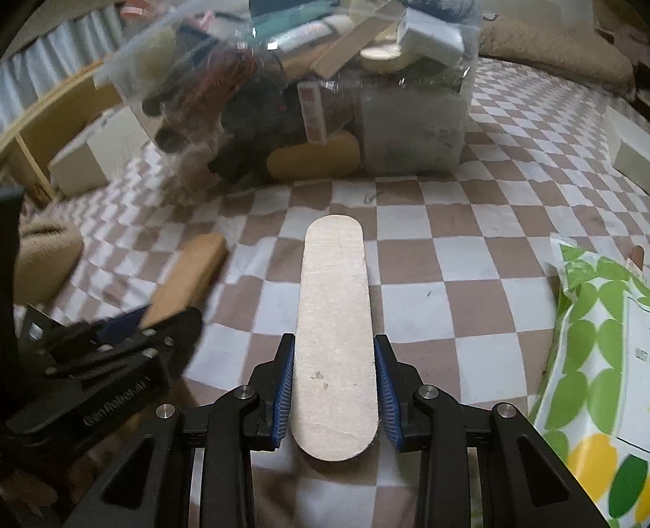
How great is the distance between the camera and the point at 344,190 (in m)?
0.229

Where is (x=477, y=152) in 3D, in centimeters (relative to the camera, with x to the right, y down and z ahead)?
(16.7, -12.6, 24.2)

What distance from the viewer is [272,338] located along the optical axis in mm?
152

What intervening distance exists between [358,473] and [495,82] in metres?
0.708

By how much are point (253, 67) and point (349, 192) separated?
0.136m

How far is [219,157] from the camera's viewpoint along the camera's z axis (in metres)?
0.243

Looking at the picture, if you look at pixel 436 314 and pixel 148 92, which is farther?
pixel 148 92

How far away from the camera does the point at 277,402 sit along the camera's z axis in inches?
3.07

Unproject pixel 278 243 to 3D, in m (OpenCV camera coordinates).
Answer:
(-0.035, -0.016, 0.200)

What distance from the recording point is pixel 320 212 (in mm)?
214

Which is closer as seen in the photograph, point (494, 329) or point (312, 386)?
point (312, 386)

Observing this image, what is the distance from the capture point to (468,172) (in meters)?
0.221

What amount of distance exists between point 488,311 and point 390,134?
162 millimetres

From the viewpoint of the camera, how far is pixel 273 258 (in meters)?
0.191

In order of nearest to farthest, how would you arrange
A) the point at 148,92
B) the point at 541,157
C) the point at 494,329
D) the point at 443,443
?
the point at 443,443
the point at 494,329
the point at 148,92
the point at 541,157

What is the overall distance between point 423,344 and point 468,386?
35 millimetres

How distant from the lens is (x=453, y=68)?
150mm
